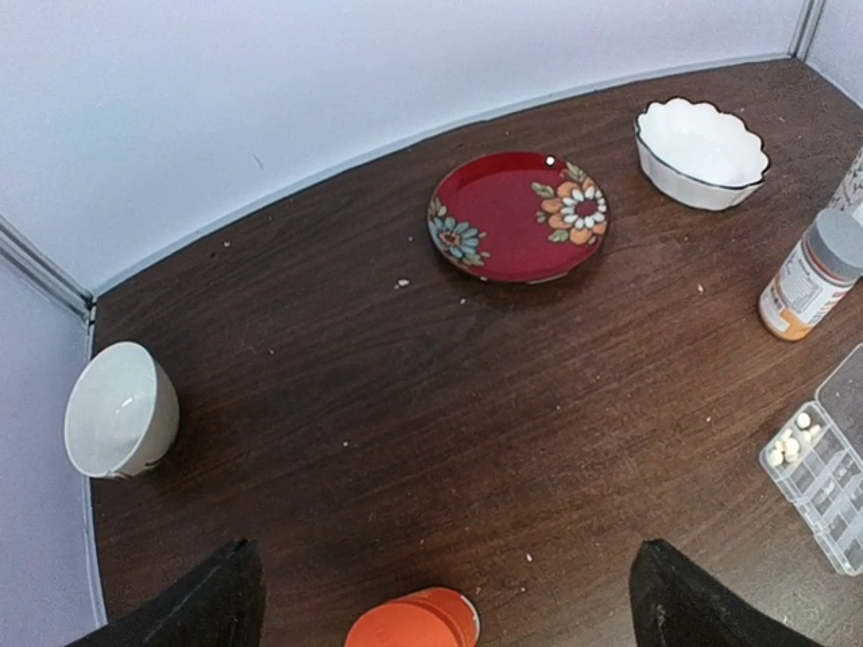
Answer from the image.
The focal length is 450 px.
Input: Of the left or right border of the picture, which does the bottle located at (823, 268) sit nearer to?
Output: Right
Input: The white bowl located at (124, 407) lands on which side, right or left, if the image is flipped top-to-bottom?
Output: Left
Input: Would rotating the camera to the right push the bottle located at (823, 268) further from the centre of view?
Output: No
